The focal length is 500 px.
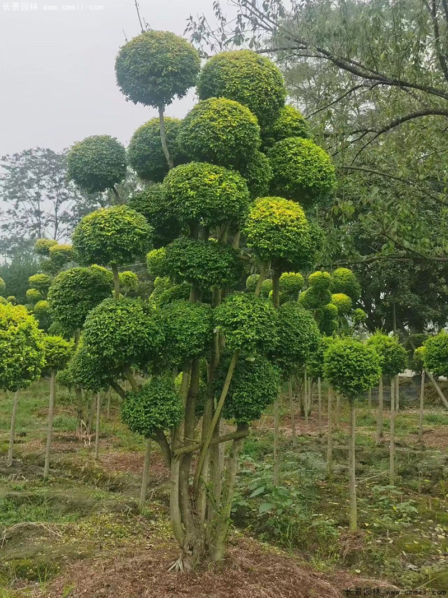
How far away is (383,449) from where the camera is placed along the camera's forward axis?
8.62 metres

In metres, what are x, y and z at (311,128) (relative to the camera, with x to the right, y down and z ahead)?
(0.97, -1.88, 5.55)

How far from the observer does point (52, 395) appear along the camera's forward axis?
7.65 meters

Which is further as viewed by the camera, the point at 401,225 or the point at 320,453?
the point at 320,453

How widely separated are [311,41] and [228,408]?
3890 mm

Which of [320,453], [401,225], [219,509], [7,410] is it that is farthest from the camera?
[7,410]

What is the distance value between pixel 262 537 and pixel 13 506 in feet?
9.48

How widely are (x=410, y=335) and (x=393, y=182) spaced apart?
347 inches

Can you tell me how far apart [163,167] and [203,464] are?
281 cm

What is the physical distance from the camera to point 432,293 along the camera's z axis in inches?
604

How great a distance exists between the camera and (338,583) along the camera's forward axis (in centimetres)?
400

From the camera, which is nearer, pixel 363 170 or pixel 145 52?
pixel 145 52

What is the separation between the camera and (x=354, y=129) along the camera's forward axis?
6.42 meters

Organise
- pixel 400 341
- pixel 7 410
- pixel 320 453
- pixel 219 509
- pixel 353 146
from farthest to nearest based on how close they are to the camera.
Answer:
pixel 400 341
pixel 7 410
pixel 320 453
pixel 353 146
pixel 219 509

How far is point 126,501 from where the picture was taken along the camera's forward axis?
5.95m

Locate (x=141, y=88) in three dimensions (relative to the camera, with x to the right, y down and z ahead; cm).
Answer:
(-72, -184, 439)

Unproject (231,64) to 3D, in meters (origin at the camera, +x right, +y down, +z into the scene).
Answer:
(0.06, -2.04, 4.39)

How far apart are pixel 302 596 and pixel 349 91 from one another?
4814 millimetres

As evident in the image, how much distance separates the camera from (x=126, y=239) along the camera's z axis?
3.97 metres

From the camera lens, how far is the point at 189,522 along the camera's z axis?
4105mm

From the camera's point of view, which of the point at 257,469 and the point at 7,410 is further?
the point at 7,410

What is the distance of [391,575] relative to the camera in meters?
4.30

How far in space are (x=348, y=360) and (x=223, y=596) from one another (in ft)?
8.31
